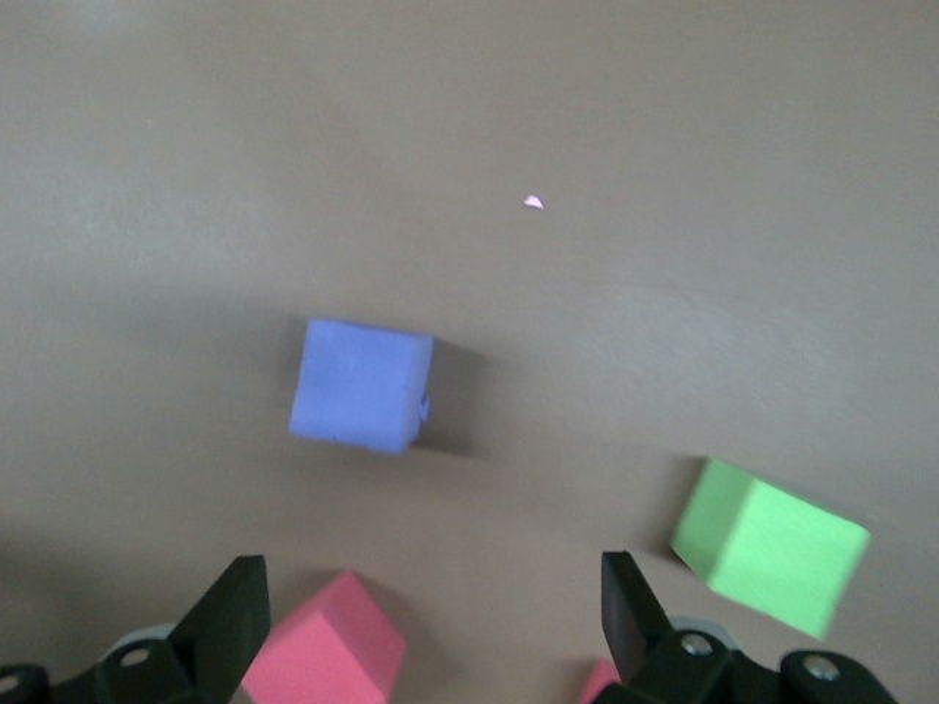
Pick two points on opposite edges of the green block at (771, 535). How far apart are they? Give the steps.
Actual size ≈ 6.0 cm
Endpoints: (740, 603), (790, 495)
Size in the image = √((790 - 740)² + (603 - 495)²) = 119 px
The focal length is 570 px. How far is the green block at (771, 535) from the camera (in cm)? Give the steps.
Distance = focal length × actual size / size in the image = 570 × 6.0 / 119 = 28.7 cm
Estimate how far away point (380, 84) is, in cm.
34.8
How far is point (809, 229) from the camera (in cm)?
33.2
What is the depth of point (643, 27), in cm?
33.6
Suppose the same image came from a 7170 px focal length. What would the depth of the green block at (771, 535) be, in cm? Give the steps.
Distance = focal length × actual size / size in the image = 7170 × 6.0 / 119 = 361.5 cm
